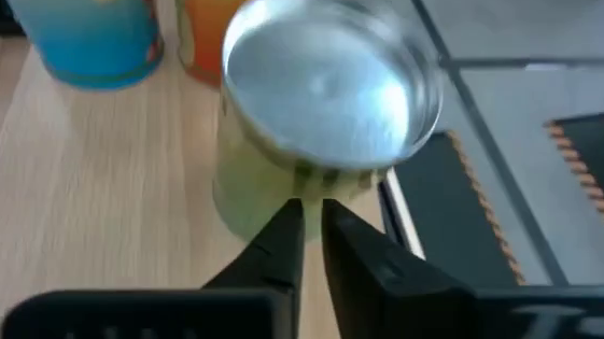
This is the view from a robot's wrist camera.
Input: What is the depth value of point x=514, y=72?
1) 1.3 m
2) 1.9 m
Output: 2)
Input: Quick sanity check: point x=14, y=244 more than 0.3 m out from the camera?
1) Yes
2) No
Output: 2)
Input: Can you tell me whether point x=500, y=81 or point x=510, y=0 is closer to the camera?
1) point x=500, y=81
2) point x=510, y=0
Output: 1)
Input: What's the camera depth reading for point x=589, y=95?
1) 1.9 m
2) 1.0 m
Output: 1)
Input: nearer the camera? point x=112, y=72 or point x=551, y=175
1) point x=112, y=72
2) point x=551, y=175
Output: 1)
Input: What distance separates point x=112, y=72 from point x=514, y=72?
1) 0.6 m
2) 2.1 m
3) 1.1 m
4) 0.3 m
Output: 2)
